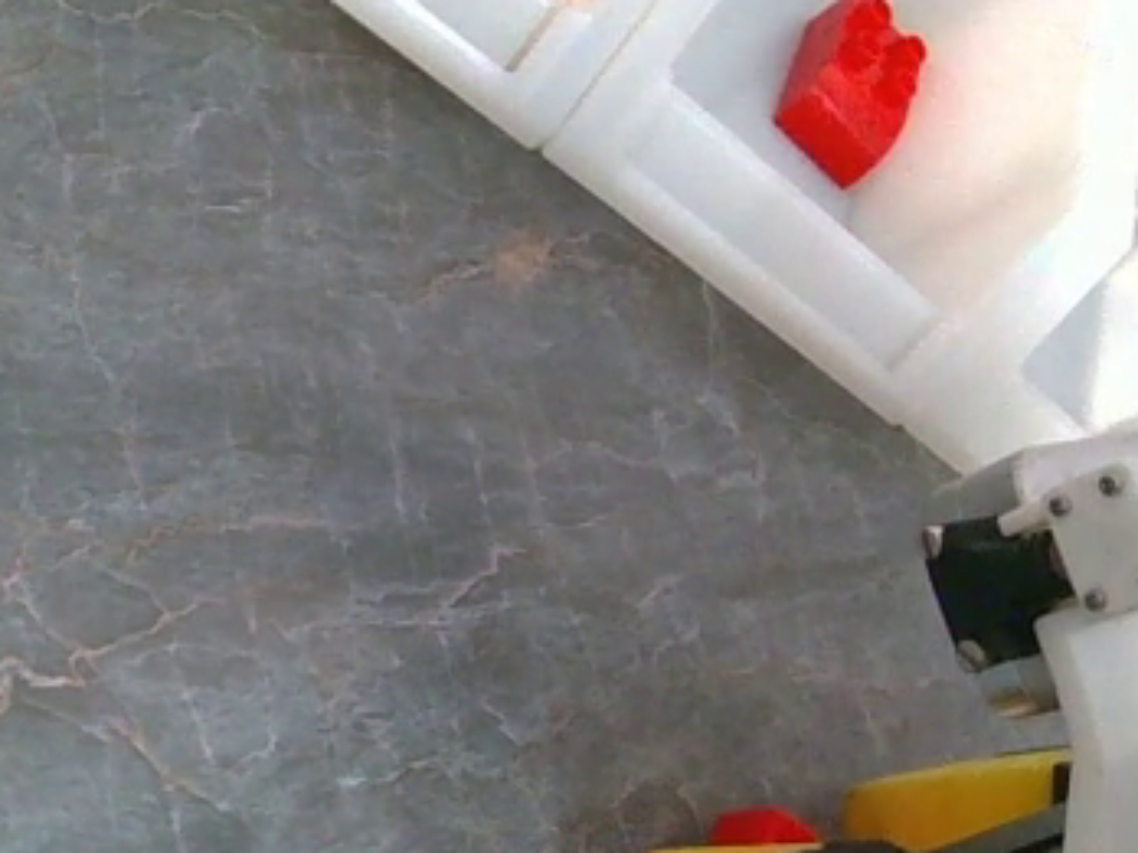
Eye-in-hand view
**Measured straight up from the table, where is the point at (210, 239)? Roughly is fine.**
It's 0 inches up.

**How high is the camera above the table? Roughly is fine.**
The camera is at 9 inches.

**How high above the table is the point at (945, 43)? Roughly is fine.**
Its height is 1 inch.

